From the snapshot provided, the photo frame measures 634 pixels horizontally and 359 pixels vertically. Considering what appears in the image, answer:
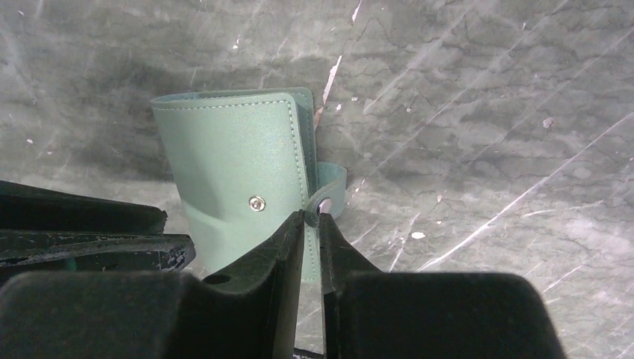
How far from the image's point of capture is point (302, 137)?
0.150m

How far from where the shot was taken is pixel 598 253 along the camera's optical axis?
210 millimetres

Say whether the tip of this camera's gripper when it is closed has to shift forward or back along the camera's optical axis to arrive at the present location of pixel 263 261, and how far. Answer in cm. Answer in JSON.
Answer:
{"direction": "back", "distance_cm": 6.2}

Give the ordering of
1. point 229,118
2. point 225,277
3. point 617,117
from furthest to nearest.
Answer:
point 617,117
point 229,118
point 225,277

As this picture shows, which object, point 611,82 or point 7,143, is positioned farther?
point 7,143

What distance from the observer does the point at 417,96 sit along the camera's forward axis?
0.546 ft

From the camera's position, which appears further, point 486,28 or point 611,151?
point 611,151

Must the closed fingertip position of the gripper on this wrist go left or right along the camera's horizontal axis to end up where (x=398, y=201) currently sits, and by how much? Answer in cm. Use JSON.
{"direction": "right", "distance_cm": 5.1}

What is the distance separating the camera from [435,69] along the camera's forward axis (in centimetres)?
16.0

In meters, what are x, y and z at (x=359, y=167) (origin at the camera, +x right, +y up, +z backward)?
(0.021, 0.006, -0.185)

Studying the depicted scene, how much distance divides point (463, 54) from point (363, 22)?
0.051 m

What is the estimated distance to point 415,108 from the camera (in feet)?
0.554

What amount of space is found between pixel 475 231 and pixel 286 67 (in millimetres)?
151

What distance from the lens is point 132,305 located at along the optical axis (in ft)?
0.102

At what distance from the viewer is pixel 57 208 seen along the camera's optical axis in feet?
0.411

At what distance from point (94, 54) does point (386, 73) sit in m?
0.146

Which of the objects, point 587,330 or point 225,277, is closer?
point 225,277

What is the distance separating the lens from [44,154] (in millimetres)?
186

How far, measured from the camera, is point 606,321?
0.784ft

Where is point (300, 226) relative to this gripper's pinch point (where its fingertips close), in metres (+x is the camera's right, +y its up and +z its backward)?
(-0.003, -0.001, 0.019)

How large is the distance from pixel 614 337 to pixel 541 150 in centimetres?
18.5

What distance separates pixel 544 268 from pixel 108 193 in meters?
0.286

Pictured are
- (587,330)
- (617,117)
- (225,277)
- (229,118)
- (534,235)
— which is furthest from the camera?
(587,330)

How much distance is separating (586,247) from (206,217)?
23.7 cm

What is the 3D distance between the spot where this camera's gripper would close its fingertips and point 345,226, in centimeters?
6.0

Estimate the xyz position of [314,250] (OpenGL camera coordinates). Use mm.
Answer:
(-4, -37, -168)

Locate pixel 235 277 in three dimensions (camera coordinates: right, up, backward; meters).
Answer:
(-0.020, -0.023, -0.075)
